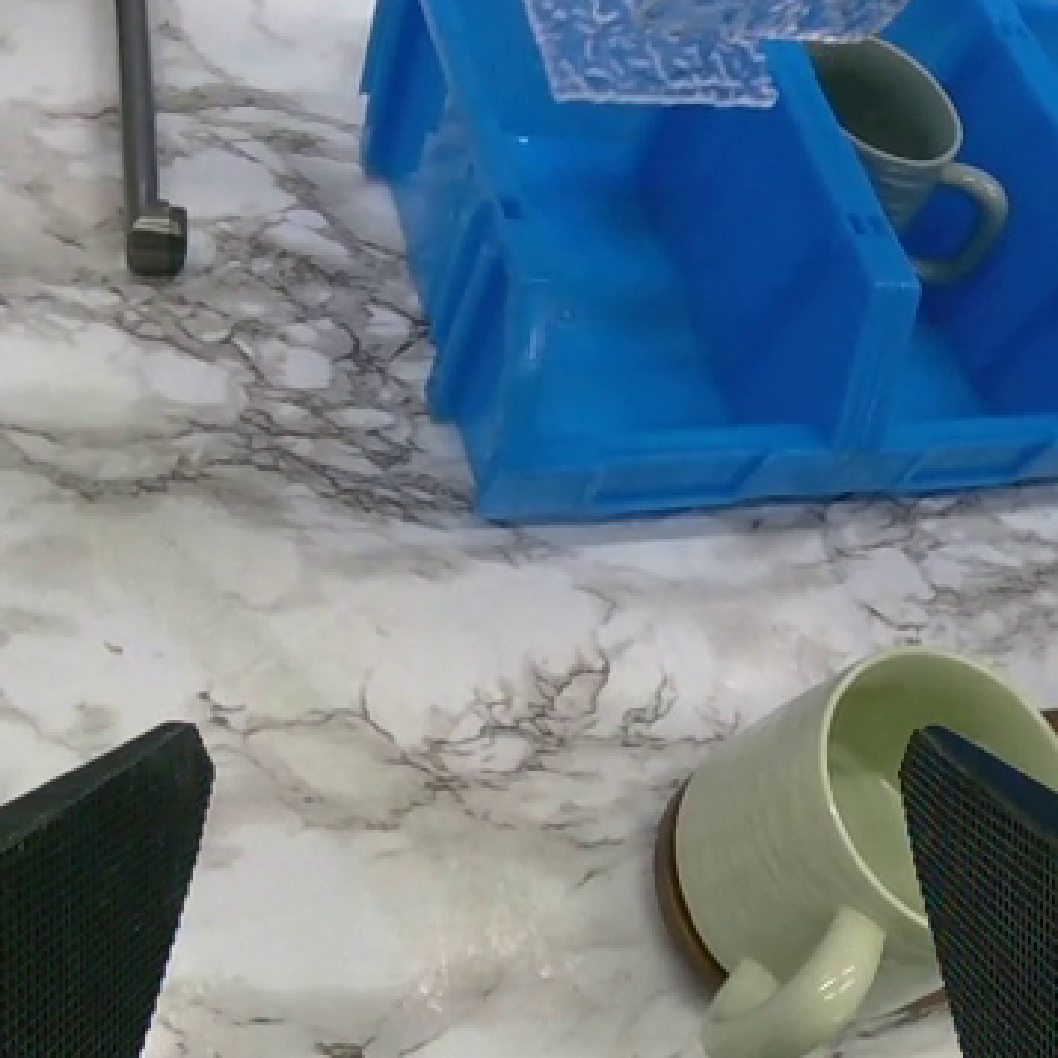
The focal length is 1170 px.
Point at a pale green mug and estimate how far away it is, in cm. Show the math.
Pixel: (795, 878)
Edges: (775, 711), (936, 988)
Size in the image = √((936 − 775)² + (988 − 711)²) = 320 px
Physical size ≈ 9.1 cm
Distance from the camera = focal length × physical size / size in the image = 1170 × 9.1 / 320 = 33.3 cm
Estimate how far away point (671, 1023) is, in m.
0.389
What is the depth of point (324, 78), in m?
0.543
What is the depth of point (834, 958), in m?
0.304
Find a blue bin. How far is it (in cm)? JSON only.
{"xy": [677, 306], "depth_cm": 54.6}
